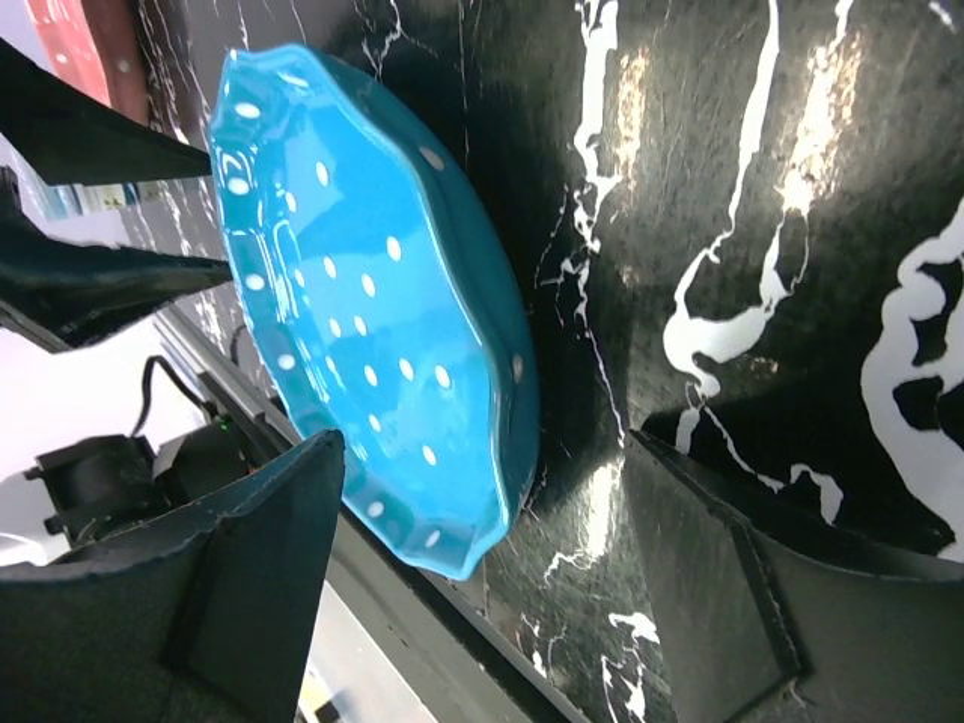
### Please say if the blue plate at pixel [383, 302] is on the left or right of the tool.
left

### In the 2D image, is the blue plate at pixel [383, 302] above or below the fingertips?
above

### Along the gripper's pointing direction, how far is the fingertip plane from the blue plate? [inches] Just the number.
2.9

